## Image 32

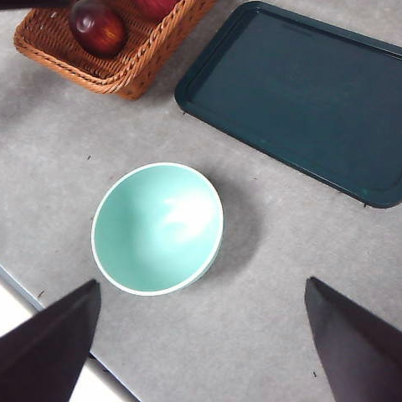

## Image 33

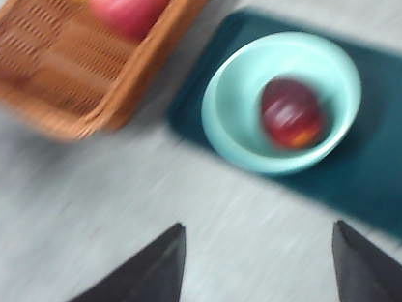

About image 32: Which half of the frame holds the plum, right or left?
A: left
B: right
A
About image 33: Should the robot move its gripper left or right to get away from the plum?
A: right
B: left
B
